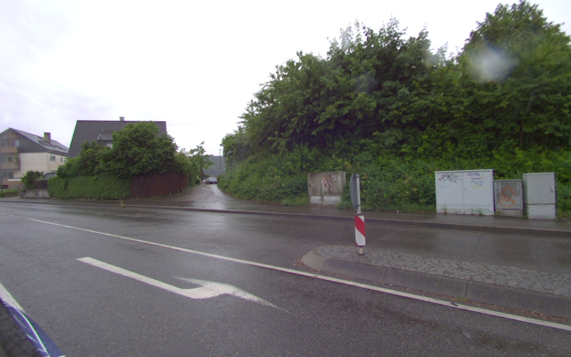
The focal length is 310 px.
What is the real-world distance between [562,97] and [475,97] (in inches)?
115

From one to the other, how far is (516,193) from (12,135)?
71128mm

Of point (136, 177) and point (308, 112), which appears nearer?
point (308, 112)

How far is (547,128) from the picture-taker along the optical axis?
13734 mm

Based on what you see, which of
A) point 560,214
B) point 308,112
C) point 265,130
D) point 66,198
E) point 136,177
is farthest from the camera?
point 66,198

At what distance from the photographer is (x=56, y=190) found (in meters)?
27.4

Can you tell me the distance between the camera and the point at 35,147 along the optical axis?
5490cm

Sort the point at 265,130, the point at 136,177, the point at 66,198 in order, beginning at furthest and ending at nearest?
the point at 66,198
the point at 136,177
the point at 265,130

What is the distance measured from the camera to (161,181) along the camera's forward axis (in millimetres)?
22772

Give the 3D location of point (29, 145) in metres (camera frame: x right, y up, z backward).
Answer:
(-45.17, 5.74, -54.64)

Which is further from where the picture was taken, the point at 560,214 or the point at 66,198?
the point at 66,198

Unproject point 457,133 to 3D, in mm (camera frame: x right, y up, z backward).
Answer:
(7844, 1996, -14316)

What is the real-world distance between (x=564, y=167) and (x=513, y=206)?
3.21 meters

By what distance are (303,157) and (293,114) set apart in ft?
7.64

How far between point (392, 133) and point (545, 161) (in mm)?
5869

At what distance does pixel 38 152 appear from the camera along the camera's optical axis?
5505 centimetres

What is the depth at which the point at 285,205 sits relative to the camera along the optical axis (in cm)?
1566

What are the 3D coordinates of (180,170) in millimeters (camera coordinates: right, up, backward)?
(-8089, 573, -24079)

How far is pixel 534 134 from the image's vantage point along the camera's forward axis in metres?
13.8

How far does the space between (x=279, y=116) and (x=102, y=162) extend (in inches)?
537

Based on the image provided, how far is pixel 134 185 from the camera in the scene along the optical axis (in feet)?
72.9

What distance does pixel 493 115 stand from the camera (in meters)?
13.5
